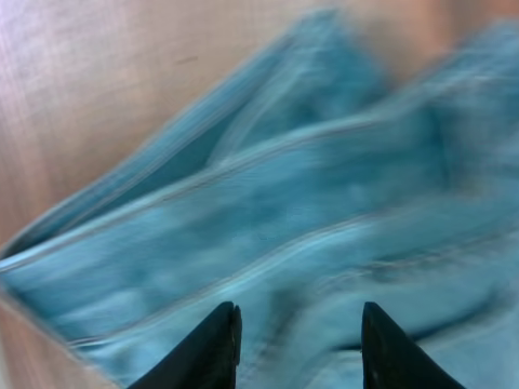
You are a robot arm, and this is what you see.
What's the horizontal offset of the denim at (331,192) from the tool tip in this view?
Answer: 0.6 inches right
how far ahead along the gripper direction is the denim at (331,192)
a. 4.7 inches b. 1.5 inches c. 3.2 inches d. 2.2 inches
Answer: c. 3.2 inches
